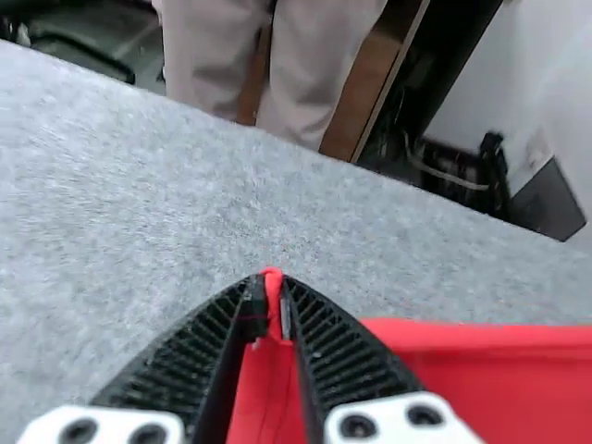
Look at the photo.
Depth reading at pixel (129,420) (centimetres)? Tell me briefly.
Roughly 7.2cm.
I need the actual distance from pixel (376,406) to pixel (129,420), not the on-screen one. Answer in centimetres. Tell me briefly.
4.3cm
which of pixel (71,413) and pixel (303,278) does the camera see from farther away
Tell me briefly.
It's pixel (303,278).
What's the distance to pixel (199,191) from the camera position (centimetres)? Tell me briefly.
Pixel (199,191) sits about 34.3cm away.
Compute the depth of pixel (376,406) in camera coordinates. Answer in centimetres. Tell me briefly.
That's 7.5cm.
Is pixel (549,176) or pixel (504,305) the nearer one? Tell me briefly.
Pixel (504,305) is closest.
